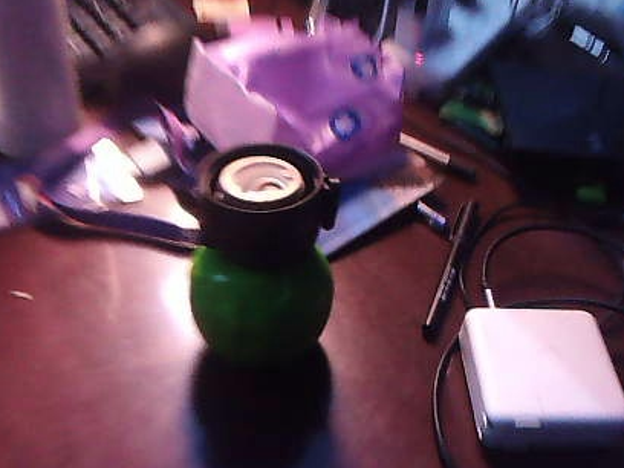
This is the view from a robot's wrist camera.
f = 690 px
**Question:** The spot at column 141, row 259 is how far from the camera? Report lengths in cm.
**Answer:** Maybe 45.7 centimetres.

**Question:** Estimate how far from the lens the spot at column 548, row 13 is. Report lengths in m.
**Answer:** About 0.739 metres.

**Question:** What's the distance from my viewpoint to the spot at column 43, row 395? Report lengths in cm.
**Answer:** Looks like 37.6 centimetres.

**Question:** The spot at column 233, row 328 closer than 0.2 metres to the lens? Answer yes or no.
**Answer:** No.

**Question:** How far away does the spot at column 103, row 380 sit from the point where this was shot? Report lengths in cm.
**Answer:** Roughly 38.5 centimetres.

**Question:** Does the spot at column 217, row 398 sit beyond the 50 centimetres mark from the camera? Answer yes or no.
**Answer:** No.

